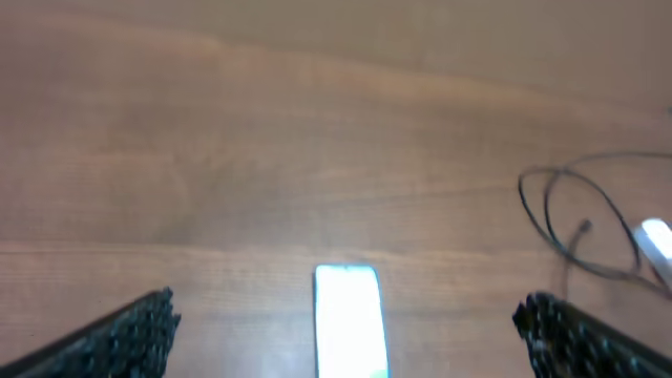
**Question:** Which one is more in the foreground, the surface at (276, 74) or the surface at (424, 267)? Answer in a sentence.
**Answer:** Between the surface at (276, 74) and the surface at (424, 267), the one closer to the camera is the surface at (424, 267).

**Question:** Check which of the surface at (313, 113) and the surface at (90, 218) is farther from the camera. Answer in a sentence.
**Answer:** Between the surface at (313, 113) and the surface at (90, 218), the more distant from the lens is the surface at (313, 113).

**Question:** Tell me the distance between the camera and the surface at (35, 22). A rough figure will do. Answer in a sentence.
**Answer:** From the lens, the surface at (35, 22) is about 19 in away.

